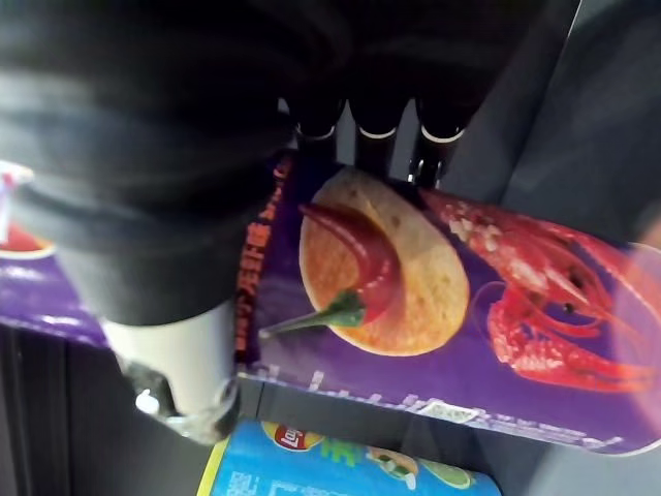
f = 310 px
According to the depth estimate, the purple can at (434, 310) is 0.090 meters from the camera.
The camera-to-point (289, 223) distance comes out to 0.087 meters.
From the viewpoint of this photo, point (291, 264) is 0.085 meters away.
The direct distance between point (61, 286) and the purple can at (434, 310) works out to 0.100 meters.
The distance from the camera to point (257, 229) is 0.085 meters.
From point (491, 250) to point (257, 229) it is 0.069 meters.
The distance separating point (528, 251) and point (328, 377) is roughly 0.071 meters.
